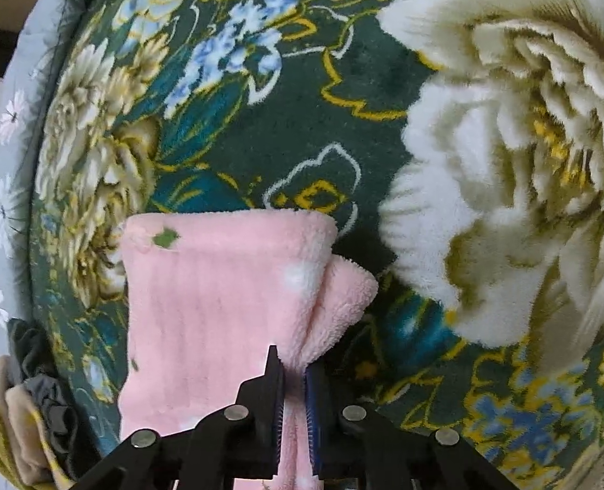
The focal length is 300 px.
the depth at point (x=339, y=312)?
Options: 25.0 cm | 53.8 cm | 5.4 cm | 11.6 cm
11.6 cm
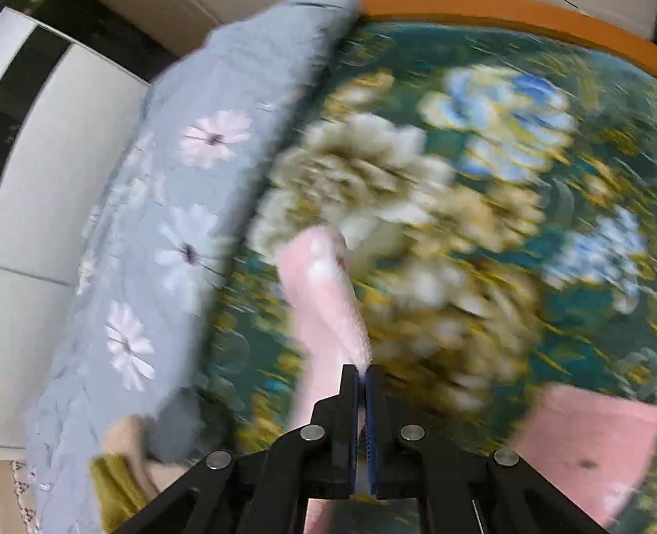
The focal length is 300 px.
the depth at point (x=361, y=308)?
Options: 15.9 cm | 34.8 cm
34.8 cm
